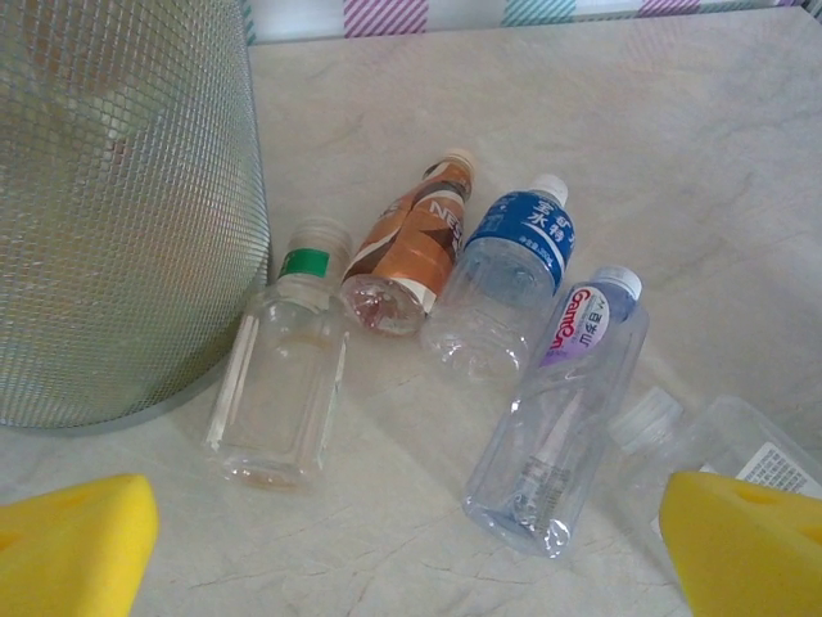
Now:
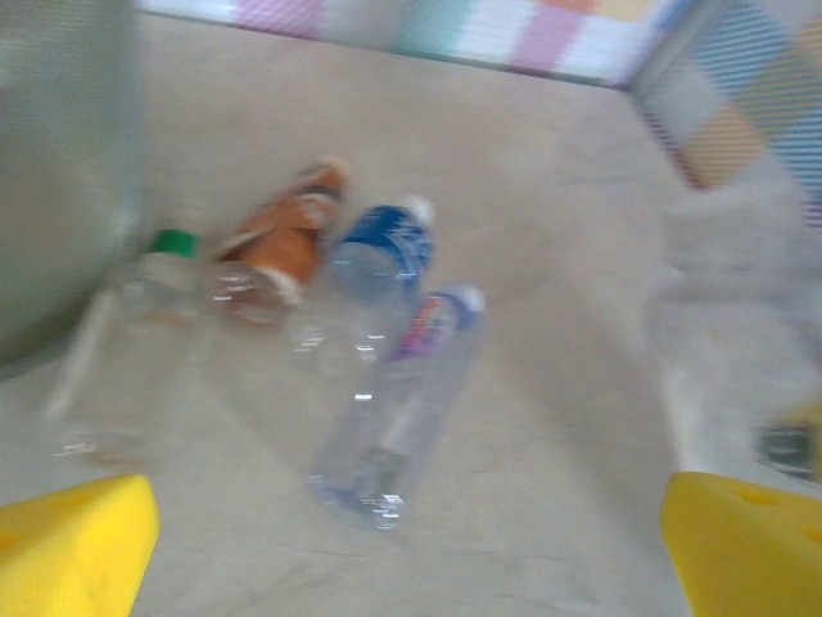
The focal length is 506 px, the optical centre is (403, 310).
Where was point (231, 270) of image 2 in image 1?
[362, 283]
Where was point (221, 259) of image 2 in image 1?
[352, 272]
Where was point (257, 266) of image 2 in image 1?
[387, 276]
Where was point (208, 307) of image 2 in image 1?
[345, 323]
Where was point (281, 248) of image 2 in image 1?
[410, 255]
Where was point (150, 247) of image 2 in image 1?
[285, 269]
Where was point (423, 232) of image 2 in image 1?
[560, 215]
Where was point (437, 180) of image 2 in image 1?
[572, 155]
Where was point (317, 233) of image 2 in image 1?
[446, 233]
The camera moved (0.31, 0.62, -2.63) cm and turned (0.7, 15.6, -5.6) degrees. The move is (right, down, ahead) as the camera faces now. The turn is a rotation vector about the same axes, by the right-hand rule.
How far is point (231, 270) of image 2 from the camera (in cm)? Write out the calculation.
Same point in image 1: (362, 283)
Lens distortion: small
Without the rotation = (362, 283) rotated by (-0.7, -15.6, 5.6) degrees = (220, 277)
Parallax in x = 220 - 231 = -11 px
Pixels from centre = 220 - 403 = -183 px
Depth = (focal length · move right - pixels from centre · move ahead) / parallax = (506 · 0.31 - (-183) · (-2.63)) / (-11) = (156.86 - 481.29) / (-11) = -324.43 / (-11) = 29.5 cm
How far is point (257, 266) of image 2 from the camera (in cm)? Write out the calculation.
Same point in image 1: (387, 276)
Lens distortion: small
Without the rotation = (387, 276) rotated by (-0.7, -15.6, 5.6) degrees = (248, 272)
Parallax in x = 248 - 257 = -9 px, too small to triangulate
Depth ≈ 29.4 cm
